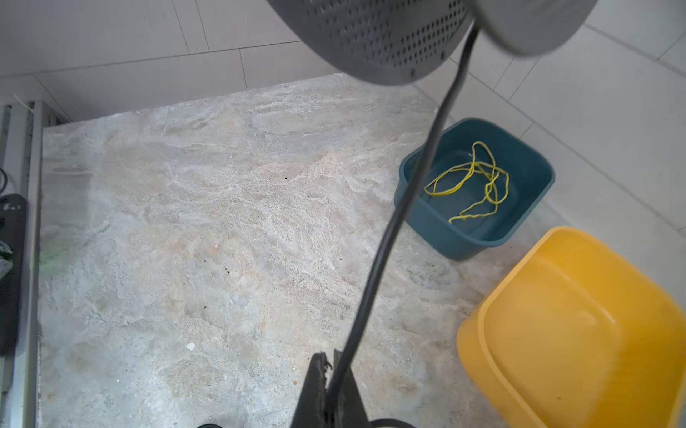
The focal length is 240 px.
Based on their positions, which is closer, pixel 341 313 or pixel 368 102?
pixel 341 313

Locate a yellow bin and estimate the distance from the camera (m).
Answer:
(576, 334), 0.307 m

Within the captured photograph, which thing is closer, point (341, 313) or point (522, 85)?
point (341, 313)

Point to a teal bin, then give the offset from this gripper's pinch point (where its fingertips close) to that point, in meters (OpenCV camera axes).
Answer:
[538, 166], offset (0.336, -0.146, 0.292)

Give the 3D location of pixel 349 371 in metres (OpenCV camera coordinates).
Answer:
(0.006, 0.045, 0.082)

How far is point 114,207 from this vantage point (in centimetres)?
33.2

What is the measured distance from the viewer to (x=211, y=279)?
297mm

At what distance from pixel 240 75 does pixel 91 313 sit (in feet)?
1.631

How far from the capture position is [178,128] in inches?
16.56

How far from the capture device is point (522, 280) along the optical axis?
336 millimetres

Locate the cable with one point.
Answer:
[408, 193]

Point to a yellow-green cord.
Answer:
(448, 192)

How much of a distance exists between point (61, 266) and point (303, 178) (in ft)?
1.043

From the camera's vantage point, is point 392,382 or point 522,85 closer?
point 392,382

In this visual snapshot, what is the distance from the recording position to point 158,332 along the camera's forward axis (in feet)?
0.859

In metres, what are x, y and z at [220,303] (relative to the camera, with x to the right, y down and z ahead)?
(-0.129, 0.080, 0.283)

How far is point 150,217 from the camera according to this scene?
1.084 feet

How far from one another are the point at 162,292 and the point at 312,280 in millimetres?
175

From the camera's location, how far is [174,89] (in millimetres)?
497

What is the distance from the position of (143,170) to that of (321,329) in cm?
34.9

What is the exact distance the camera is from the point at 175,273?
29.6 centimetres
